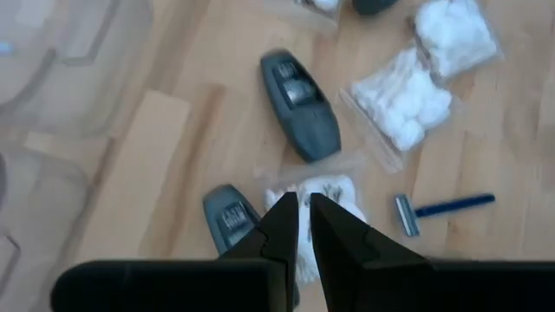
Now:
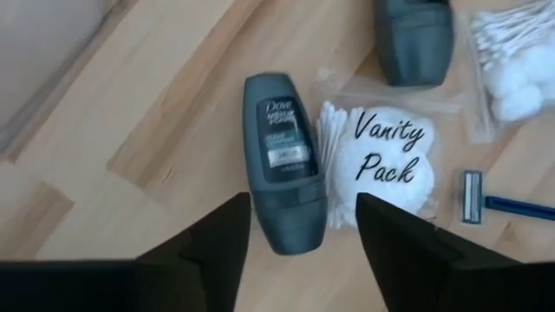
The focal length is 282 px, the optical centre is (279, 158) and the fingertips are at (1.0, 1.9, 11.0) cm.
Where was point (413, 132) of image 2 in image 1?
[334, 190]
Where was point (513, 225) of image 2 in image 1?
[453, 222]
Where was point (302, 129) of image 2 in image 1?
[252, 221]
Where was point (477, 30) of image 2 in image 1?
[356, 96]
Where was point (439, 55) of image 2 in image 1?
[330, 138]
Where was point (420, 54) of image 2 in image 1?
[317, 140]
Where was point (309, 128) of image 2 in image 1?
[257, 218]
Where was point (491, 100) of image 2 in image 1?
[389, 139]
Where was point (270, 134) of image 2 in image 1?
[231, 236]
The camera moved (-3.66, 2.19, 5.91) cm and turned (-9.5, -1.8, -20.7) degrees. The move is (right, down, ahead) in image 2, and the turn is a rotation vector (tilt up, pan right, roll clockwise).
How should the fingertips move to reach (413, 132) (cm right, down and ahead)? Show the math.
In image 1: (334, 190)
Lens distortion: small
Corrected for the turn = (334, 190) rotated by (9.5, 1.8, 20.7) degrees = (336, 163)
Parallax in x = 336 − 413 = -77 px
Pixels from centre = 336 − 279 = 57 px
Depth = (focal length × move right − pixels from centre × move ahead) ÷ parallax = (282 × (-3.66) − 57 × 5.91) ÷ (-77) = (-1032.12 − 336.87) ÷ (-77) = -1368.99 ÷ (-77) = 17.8 cm
Right of the camera = (x − centre x) × depth ÷ focal length = (413 − 279) × 17.8 ÷ 282 = 8.5 cm
Down from the camera = (y − centre y) × depth ÷ focal length = (132 − 158) × 17.8 ÷ 282 = -1.6 cm
Offset = (right, down, depth) − fingertips = (8.5, -1.6, 17.8) − (1.0, 1.9, 11.0) = (7.5, -3.5, 6.8) cm
Between the fingers? no
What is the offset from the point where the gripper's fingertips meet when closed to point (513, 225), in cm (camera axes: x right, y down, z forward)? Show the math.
In image 1: (453, 222)
Lens distortion: small
Corrected for the turn = (453, 222) rotated by (9.5, 1.8, 20.7) degrees = (433, 233)
Parallax in x = 433 − 513 = -80 px
Pixels from centre = 433 − 279 = 154 px
Depth = (focal length × move right − pixels from centre × move ahead) ÷ parallax = (282 × (-3.66) − 154 × 5.91) ÷ (-80) = (-1032.12 − 910.14) ÷ (-80) = -1942.26 ÷ (-80) = 24.3 cm
Right of the camera ≈ 20.5 cm
Down from the camera ≈ 5.9 cm
Offset = (right, down, depth) − fingertips = (20.5, 5.9, 24.3) − (1.0, 1.9, 11.0) = (19.5, 4.0, 13.3) cm
Between the fingers? no
